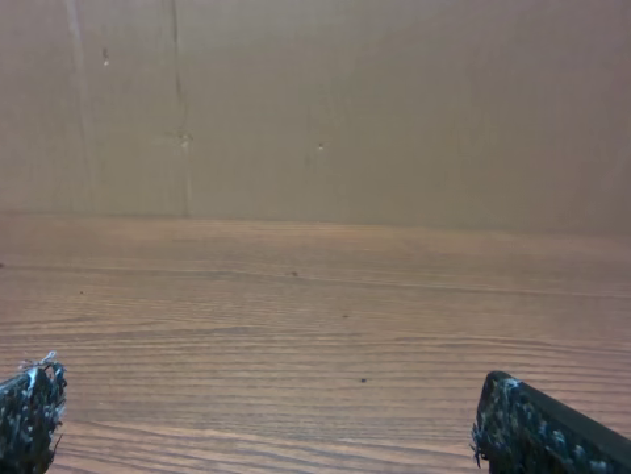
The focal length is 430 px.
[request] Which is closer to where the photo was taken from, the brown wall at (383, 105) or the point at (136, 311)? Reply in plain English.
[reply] The closer one is the point at (136, 311).
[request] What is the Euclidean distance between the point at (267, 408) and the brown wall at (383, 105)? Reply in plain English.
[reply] ~41.8 centimetres
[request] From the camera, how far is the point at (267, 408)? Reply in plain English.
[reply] Looks like 31.7 centimetres.
